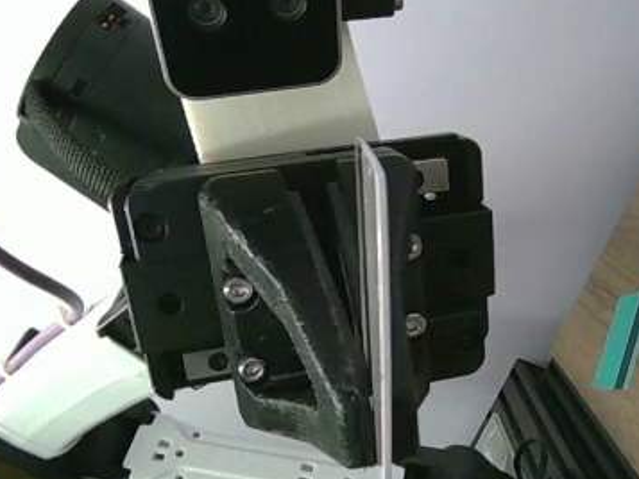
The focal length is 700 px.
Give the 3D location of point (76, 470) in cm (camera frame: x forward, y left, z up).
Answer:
(47.6, 16.5, -15.8)

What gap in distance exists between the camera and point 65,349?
0.393m

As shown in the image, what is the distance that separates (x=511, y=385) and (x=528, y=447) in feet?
0.407

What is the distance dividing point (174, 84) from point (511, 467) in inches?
23.72

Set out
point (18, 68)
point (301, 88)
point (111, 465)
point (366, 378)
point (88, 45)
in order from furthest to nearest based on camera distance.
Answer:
1. point (18, 68)
2. point (111, 465)
3. point (88, 45)
4. point (301, 88)
5. point (366, 378)

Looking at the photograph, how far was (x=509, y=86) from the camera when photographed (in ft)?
2.295

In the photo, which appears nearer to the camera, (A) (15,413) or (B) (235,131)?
(B) (235,131)

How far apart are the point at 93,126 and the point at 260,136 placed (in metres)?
0.082

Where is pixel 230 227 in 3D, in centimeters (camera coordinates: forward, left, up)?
(15.5, 1.9, 0.2)

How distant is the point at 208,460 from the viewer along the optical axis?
0.482 m

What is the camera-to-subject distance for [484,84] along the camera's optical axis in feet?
2.299

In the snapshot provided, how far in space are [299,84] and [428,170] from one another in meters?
0.043

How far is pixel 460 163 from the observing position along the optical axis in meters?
0.197

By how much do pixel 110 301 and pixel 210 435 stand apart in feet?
0.601

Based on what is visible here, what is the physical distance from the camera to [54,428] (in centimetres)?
43.8

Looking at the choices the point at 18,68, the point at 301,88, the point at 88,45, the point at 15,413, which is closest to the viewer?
the point at 301,88

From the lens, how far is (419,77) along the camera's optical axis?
703 millimetres

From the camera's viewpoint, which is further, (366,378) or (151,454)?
(151,454)

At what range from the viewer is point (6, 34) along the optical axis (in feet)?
2.210

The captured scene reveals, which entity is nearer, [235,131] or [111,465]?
[235,131]

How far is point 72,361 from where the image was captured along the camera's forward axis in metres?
0.391

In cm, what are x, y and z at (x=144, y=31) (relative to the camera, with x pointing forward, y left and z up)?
(24.9, 5.9, 7.0)

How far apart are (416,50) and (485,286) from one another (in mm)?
537
